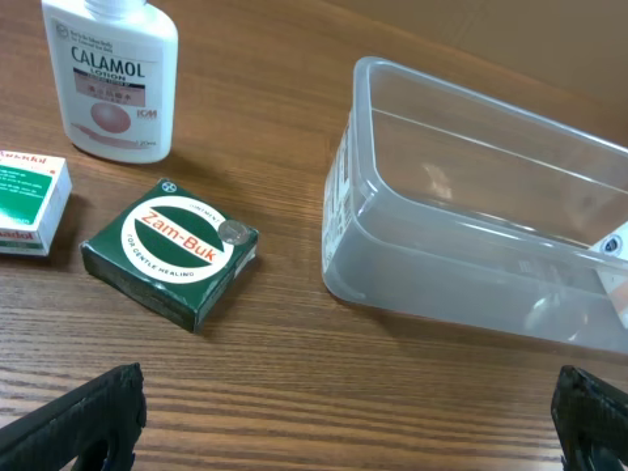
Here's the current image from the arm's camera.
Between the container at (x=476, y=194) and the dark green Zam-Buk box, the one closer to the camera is the dark green Zam-Buk box.
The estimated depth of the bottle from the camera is 8 in.
